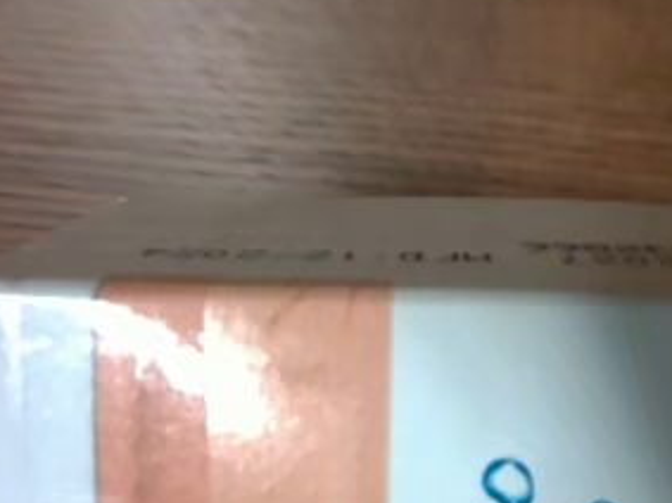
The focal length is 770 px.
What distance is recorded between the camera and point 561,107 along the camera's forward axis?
0.119 meters

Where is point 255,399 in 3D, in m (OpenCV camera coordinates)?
(-0.005, 0.010, 0.054)

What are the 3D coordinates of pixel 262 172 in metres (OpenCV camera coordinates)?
(-0.011, -0.013, 0.132)

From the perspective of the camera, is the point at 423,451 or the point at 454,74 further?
the point at 454,74

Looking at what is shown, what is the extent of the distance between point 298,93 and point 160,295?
0.260 feet

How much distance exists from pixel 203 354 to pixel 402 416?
0.014 metres

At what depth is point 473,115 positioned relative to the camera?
0.122 meters

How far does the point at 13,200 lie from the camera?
14.3cm

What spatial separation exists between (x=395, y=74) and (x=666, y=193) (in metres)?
0.047

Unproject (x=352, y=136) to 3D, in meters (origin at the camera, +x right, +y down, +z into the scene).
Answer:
(0.003, -0.019, 0.128)

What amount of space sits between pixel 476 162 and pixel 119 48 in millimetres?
61

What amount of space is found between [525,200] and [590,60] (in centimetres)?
2.4

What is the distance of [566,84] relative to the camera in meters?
0.118

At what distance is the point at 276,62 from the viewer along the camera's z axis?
0.129m

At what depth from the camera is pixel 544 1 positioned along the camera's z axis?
117 mm

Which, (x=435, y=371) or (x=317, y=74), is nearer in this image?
(x=435, y=371)

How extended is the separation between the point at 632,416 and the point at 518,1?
0.085 m

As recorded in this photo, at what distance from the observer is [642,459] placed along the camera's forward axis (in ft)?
0.163

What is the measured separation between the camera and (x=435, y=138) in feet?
0.408

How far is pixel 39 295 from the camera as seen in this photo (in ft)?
0.185

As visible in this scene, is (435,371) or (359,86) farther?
(359,86)
